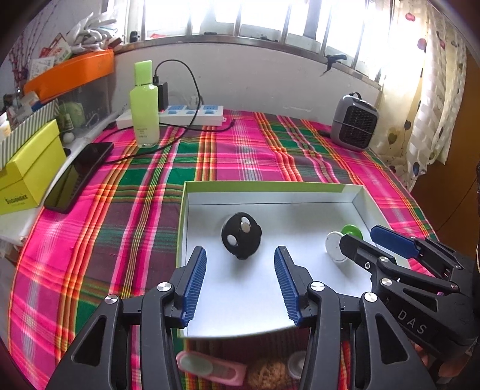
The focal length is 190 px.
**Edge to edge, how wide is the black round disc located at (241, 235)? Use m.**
About 0.039 metres

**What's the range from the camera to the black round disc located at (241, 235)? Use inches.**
About 6.5 inches

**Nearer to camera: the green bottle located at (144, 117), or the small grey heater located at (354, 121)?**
The green bottle

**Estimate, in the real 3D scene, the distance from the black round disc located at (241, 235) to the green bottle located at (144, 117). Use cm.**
About 24.7 centimetres

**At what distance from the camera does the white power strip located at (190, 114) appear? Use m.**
About 0.348 metres

